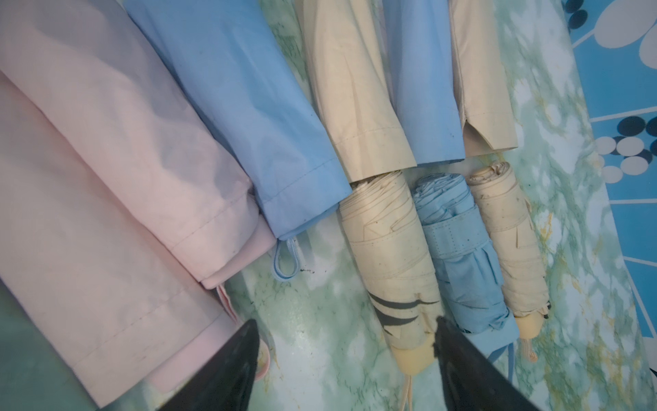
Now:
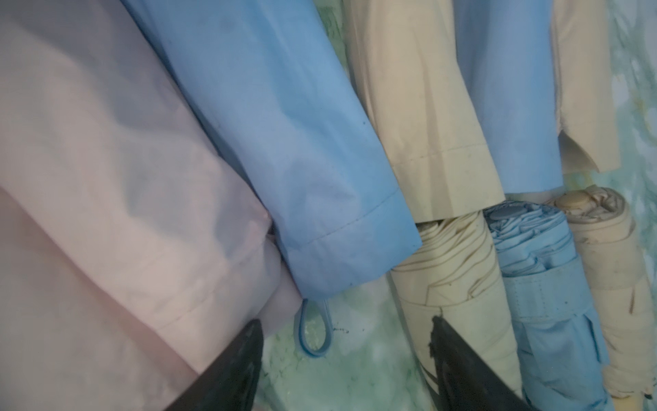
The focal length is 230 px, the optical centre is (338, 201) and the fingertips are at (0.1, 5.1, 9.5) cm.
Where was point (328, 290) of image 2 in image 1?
[290, 226]
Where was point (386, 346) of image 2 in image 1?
[344, 283]
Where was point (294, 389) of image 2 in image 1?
[274, 314]
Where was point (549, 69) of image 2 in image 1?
[447, 76]
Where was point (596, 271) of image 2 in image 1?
[491, 218]
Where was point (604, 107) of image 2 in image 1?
[495, 102]
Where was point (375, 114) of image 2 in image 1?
[323, 110]
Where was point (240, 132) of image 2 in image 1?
[227, 121]
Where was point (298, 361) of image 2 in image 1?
[276, 293]
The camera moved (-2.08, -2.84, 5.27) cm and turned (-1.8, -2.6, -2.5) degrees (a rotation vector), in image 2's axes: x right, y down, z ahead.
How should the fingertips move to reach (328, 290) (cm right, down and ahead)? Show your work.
Match in image 1: (290, 226)
Lens distortion: small
Without the rotation = (290, 226) rotated by (1.8, 2.6, 2.5) degrees = (300, 217)
Disparity in y = 217 - 290 = -73 px
Pixels from centre = 217 - 201 = 16 px
Depth = (focal length * move down - pixels from centre * move ahead) / disparity = (230 * (-2.84) - 16 * 5.27) / (-73) = (-653.2 - 84.32) / (-73) = -737.52 / (-73) = 10.1 cm
Right of the camera ~ -0.5 cm
Down from the camera ~ 3.6 cm
From the fingertips = (right, down, depth) - fingertips = (-0.5, 3.6, 10.1) - (0.1, 5.1, 9.5) = (-0.6, -1.5, 0.6) cm
Would closing now pinch that exact spot? maybe
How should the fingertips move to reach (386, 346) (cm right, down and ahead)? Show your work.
Match in image 1: (344, 283)
Lens distortion: small
Without the rotation = (344, 283) rotated by (1.8, 2.6, 2.5) degrees = (351, 275)
Disparity in y = 275 - 346 = -71 px
Pixels from centre = 275 - 201 = 74 px
Depth = (focal length * move down - pixels from centre * move ahead) / disparity = (230 * (-2.84) - 74 * 5.27) / (-71) = (-653.2 - 389.98) / (-71) = -1043.18 / (-71) = 14.7 cm
Right of the camera ~ 3.0 cm
Down from the camera ~ 8.7 cm
From the fingertips = (right, down, depth) - fingertips = (3.0, 8.7, 14.7) - (0.1, 5.1, 9.5) = (2.9, 3.6, 5.2) cm
Would closing now pinch that exact spot? no
